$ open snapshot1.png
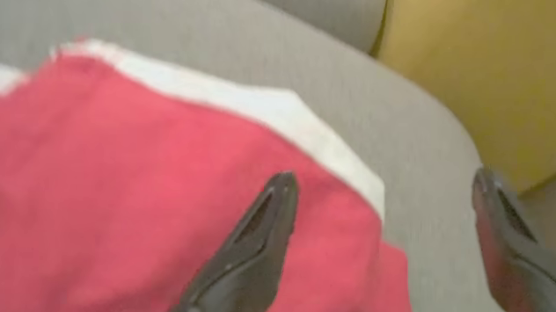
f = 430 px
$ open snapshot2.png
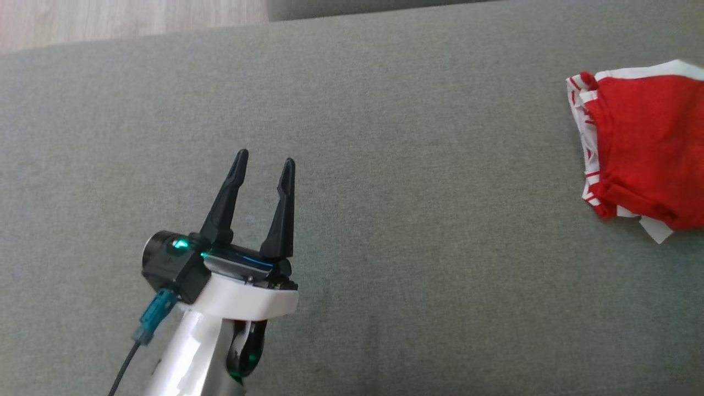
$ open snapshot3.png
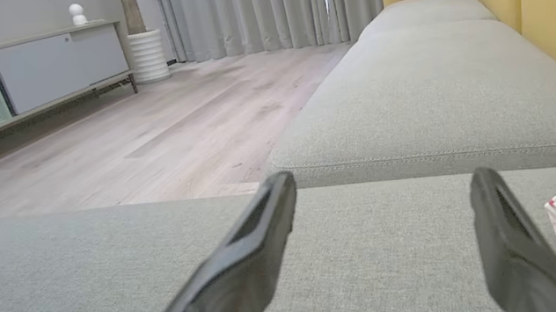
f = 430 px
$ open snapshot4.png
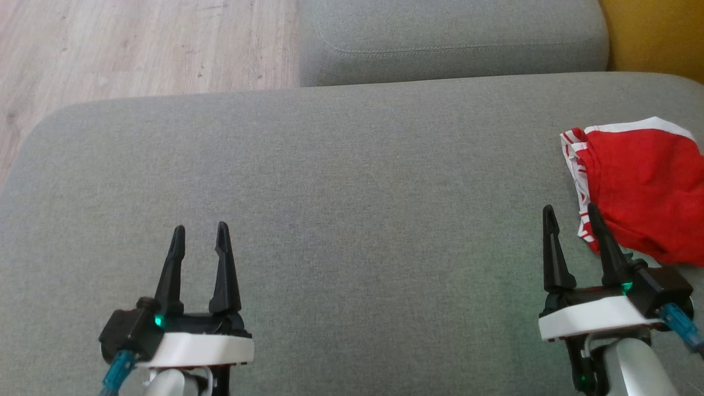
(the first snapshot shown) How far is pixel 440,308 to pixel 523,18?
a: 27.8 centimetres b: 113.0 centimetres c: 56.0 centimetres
a

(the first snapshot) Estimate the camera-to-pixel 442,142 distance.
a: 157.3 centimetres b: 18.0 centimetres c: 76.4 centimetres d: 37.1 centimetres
d

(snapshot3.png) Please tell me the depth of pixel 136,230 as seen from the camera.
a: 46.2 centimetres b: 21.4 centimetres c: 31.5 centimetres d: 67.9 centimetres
a

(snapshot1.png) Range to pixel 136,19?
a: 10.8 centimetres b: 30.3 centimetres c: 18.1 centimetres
b

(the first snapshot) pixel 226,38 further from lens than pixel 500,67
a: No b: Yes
a

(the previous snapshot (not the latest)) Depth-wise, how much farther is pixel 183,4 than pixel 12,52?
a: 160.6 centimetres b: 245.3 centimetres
a

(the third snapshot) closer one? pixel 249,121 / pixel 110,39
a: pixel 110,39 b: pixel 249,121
b

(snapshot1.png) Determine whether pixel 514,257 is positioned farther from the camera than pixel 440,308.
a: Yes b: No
b

